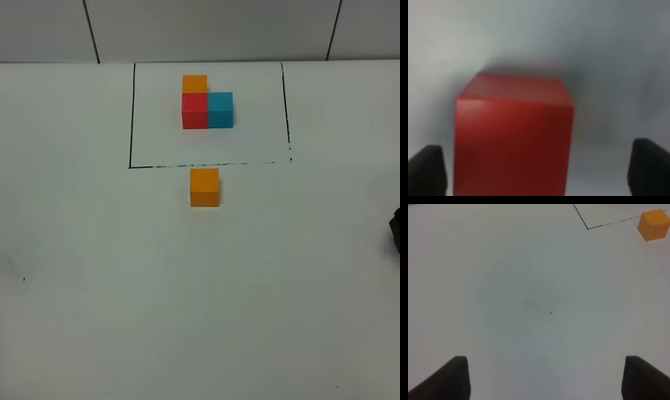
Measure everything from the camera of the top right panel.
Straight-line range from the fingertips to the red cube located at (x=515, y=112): 1.3 inches.
